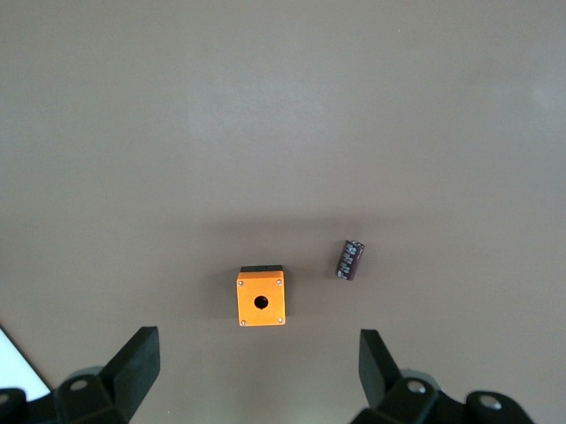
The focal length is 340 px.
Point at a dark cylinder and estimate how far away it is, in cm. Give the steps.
Position in the image: (351, 259)
Edge pixels: (343, 279), (355, 241)
Span in the image = sqrt((355 - 343)^2 + (279 - 241)^2) = 40 px
Real span: about 6.5 cm
Distance from the camera = focal length * real span / span in the image = 340 * 6.5 / 40 = 55.2 cm
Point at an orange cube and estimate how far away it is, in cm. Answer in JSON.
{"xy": [262, 298], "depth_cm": 53.7}
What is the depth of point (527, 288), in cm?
59.5
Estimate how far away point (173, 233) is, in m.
0.564
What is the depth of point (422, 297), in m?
0.594
